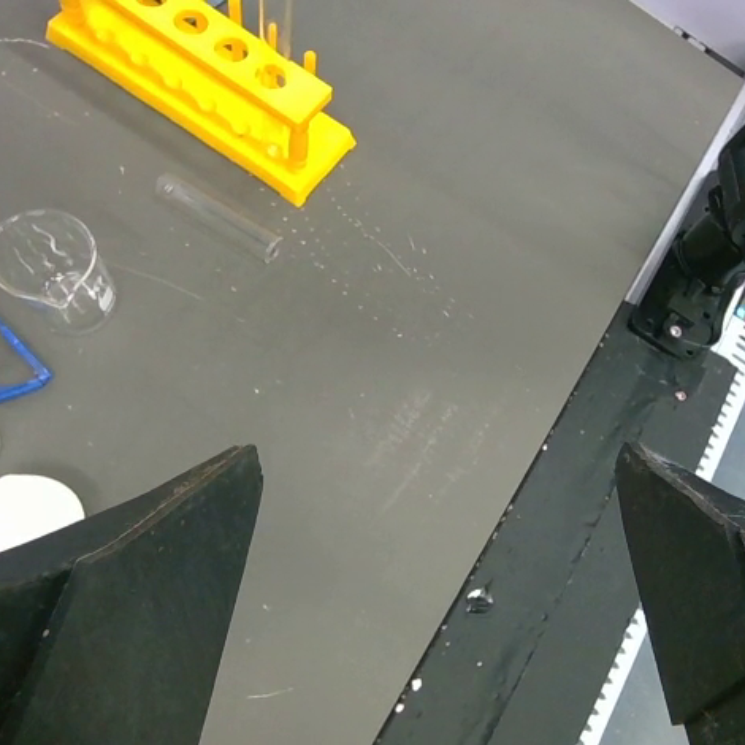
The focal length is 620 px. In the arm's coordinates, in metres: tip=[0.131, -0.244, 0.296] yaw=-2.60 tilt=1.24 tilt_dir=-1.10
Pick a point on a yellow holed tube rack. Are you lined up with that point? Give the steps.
Yellow holed tube rack: at (186, 59)
Where the gripper would land if lowered vertically: (347, 558)
Error right in the picture ≈ -0.136 m
Error up in the picture ≈ 0.325 m
Picture right, in the arm's axes = (cos(yaw), sin(yaw)) = (cos(-2.60), sin(-2.60)) = (-0.857, -0.516)
Picture up, in the arm's axes = (-sin(yaw), cos(yaw)) = (0.516, -0.857)
Move = error right · picture right + error up · picture up = -0.136 · (-0.857, -0.516) + 0.325 · (0.516, -0.857) = (0.284, -0.208) m
Target = tip + move = (0.131, -0.244) + (0.284, -0.208) = (0.415, -0.452) m
Length of the move = √(0.284² + (-0.208)²) = 0.352 m
Lined up (within 0.02 m)? 0.352 ≥ 0.02, so no
